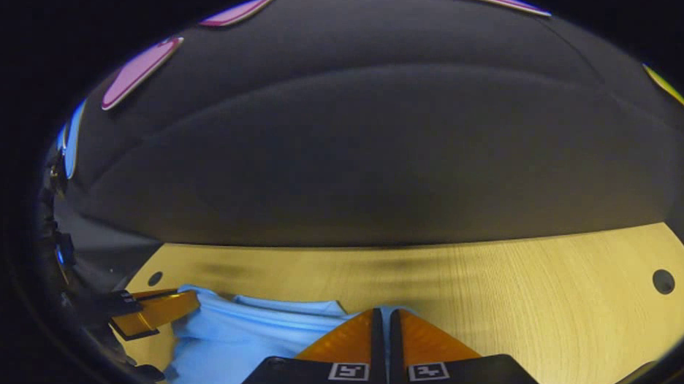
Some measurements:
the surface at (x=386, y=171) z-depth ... 0.18 metres
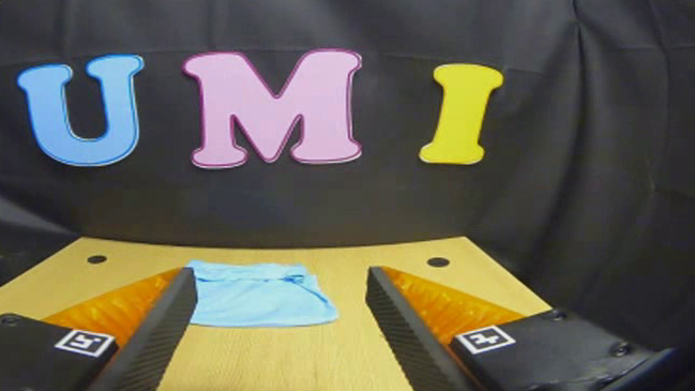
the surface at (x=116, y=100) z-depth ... 0.59 metres
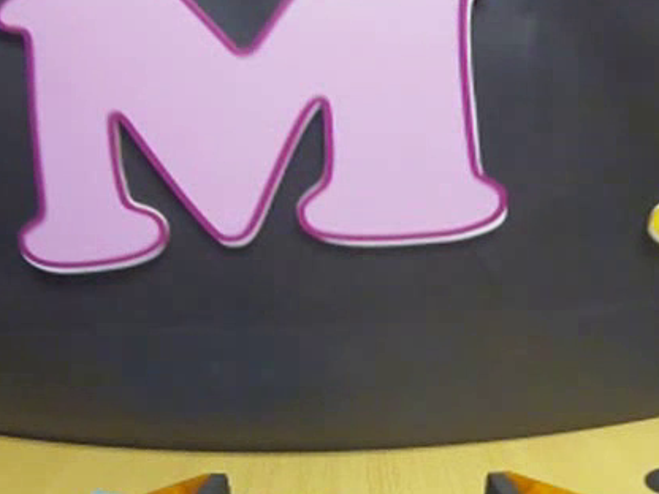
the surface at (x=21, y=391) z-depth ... 0.46 metres
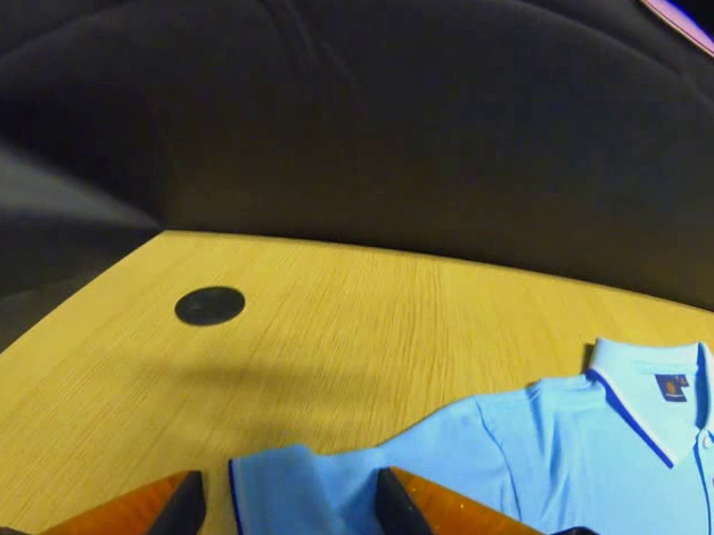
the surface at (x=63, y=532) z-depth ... 0.05 metres
